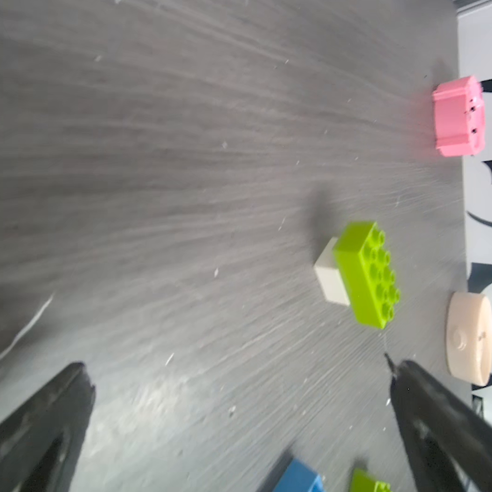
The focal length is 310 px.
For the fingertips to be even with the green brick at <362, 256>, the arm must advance 93 mm.
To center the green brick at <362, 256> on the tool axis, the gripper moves 77 mm to the right and 24 mm down.
